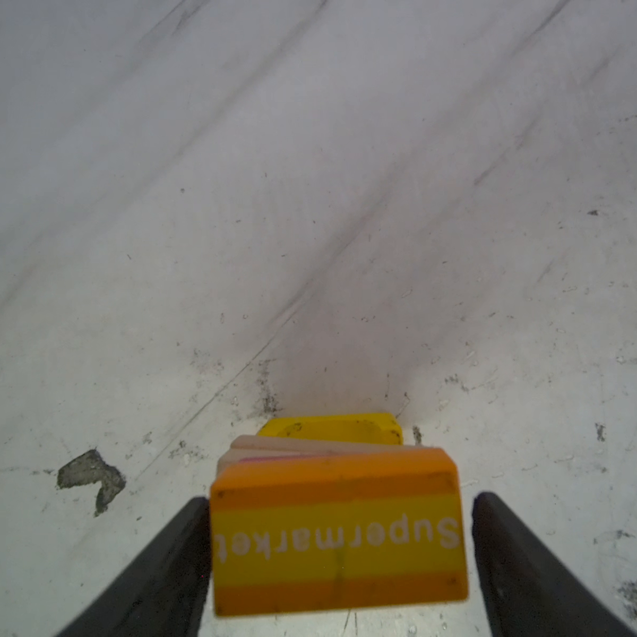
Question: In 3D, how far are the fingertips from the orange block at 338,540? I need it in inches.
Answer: about 0.5 inches

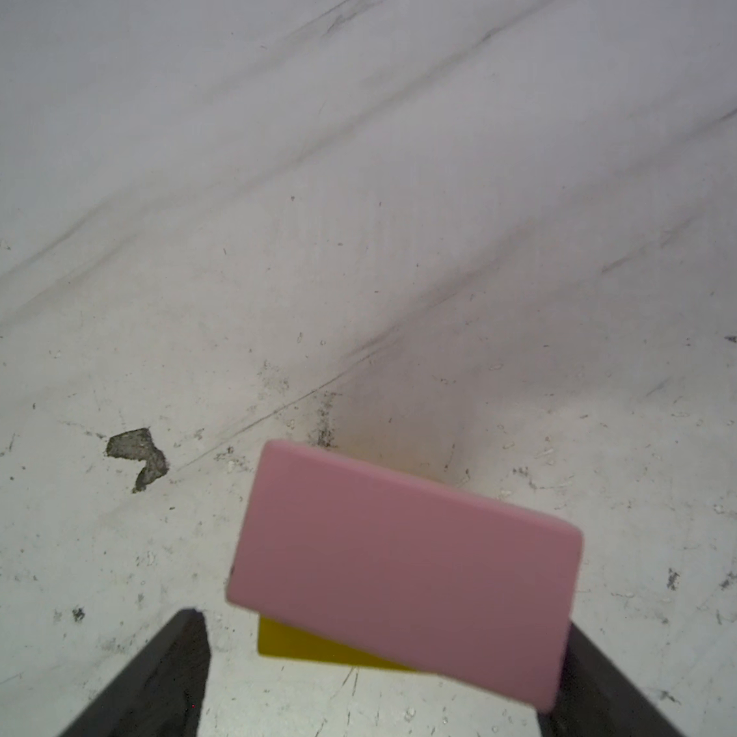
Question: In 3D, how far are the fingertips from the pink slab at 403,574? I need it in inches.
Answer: about 1.0 inches

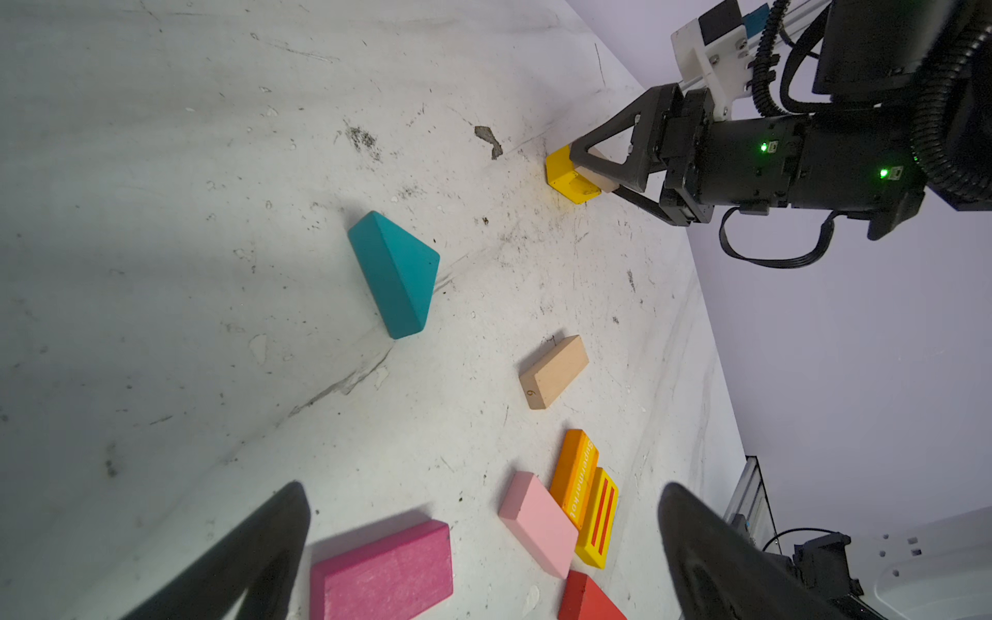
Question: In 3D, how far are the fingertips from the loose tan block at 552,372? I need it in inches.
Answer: about 6.8 inches

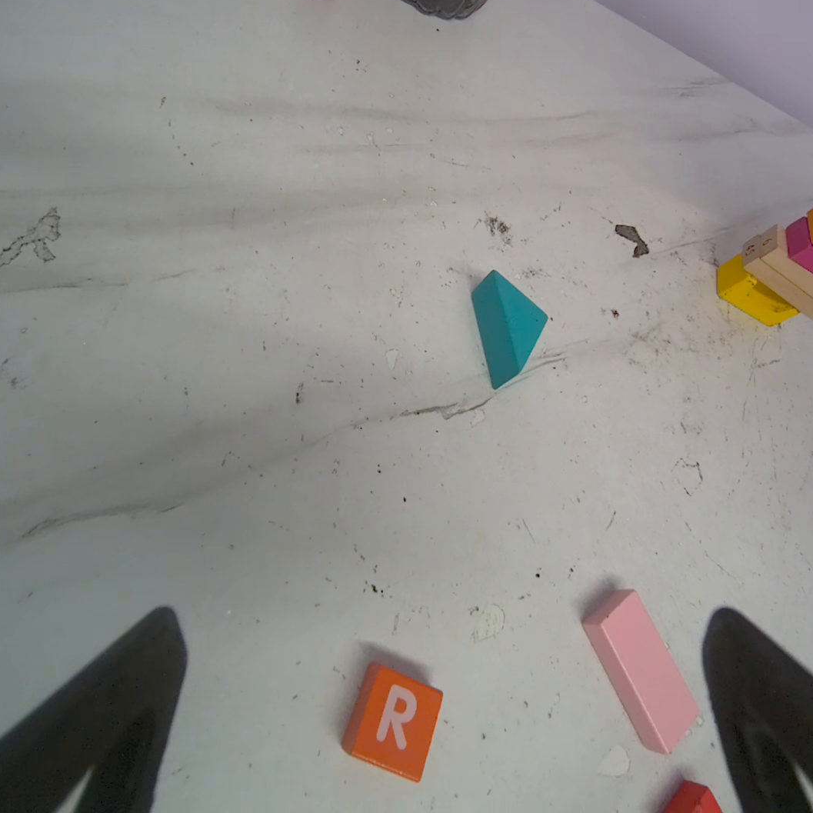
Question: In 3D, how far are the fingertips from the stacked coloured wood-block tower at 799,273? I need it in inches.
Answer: about 15.4 inches

